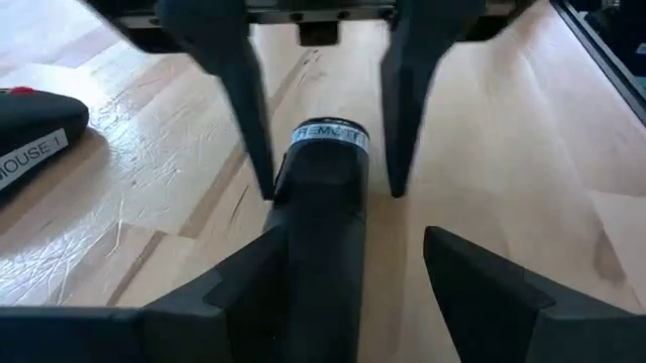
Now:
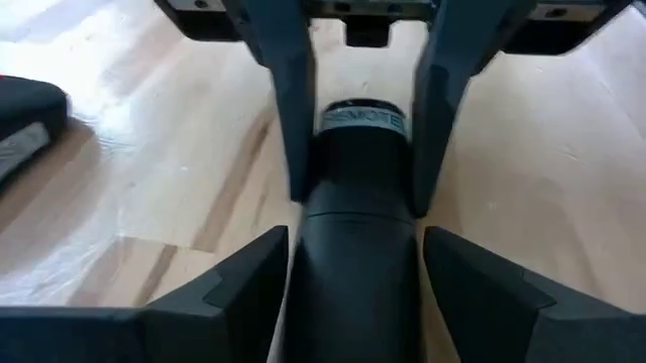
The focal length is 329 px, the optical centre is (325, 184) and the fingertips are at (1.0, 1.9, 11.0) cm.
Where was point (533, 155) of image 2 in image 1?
[478, 173]
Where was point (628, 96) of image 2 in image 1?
[563, 117]
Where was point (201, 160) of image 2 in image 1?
[194, 165]
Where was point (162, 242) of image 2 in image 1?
[153, 228]
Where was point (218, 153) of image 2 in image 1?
[209, 160]
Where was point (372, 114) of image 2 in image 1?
[339, 130]
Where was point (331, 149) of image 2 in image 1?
[302, 158]
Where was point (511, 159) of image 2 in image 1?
[458, 176]
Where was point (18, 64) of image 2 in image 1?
[50, 82]
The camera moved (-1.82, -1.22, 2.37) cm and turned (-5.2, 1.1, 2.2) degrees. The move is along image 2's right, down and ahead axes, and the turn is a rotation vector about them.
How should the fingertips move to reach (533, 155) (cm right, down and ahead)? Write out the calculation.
Match in image 1: (478, 173)
Lens distortion: small
Without the rotation = (478, 173) rotated by (5.2, -1.1, -2.2) degrees = (470, 137)
Shift in x = 470 - 533 = -63 px
Pixels from centre = 470 - 325 = 145 px
Depth = (focal length · move right - pixels from centre · move ahead) / shift = (329 · (-1.82) - 145 · 2.37) / (-63) = (-598.78 - 343.65) / (-63) = -942.43 / (-63) = 15.0 cm
Right of the camera = (x - centre x) · depth / focal length = (533 - 325) · 15.0 / 329 = 9.5 cm
Down from the camera = (y - centre y) · depth / focal length = (155 - 184) · 15.0 / 329 = -1.3 cm
From the fingertips = (right, down, depth) - fingertips = (9.5, -1.3, 15.0) - (1.0, 1.9, 11.0) = (8.5, -3.2, 4.0) cm
Is that point where the fingertips would close? no
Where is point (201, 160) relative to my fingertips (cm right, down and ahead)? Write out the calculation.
Match in image 1: (194, 165)
Lens distortion: small
Without the rotation = (194, 165) rotated by (5.2, -1.1, -2.2) degrees = (184, 140)
Shift in y = 140 - 160 = -20 px
Pixels from centre = 140 - 184 = -44 px
Depth = (focal length · move down - pixels from centre · move ahead) / shift = (329 · (-1.22) - (-44) · 2.37) / (-20) = (-401.38 - (-104.28)) / (-20) = -297.1 / (-20) = 14.9 cm
Right of the camera = (x - centre x) · depth / focal length = (201 - 325) · 14.9 / 329 = -5.6 cm
Down from the camera = (y - centre y) · depth / focal length = (160 - 184) · 14.9 / 329 = -1.1 cm
From the fingertips = (right, down, depth) - fingertips = (-5.6, -1.1, 14.9) - (1.0, 1.9, 11.0) = (-6.6, -3.0, 3.9) cm
Is that point where the fingertips would close? no
